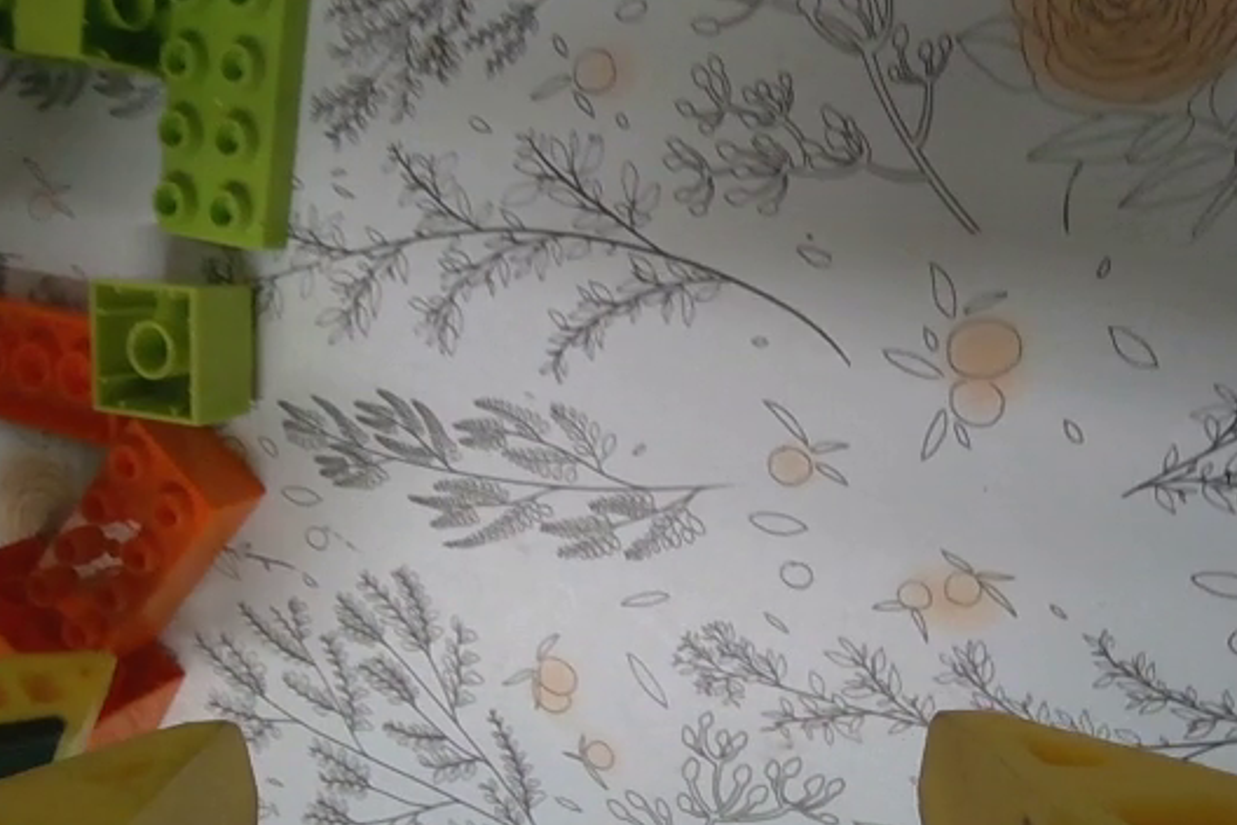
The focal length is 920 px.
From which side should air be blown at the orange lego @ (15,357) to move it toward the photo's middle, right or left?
left
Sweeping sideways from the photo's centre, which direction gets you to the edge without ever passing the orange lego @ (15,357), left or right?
right
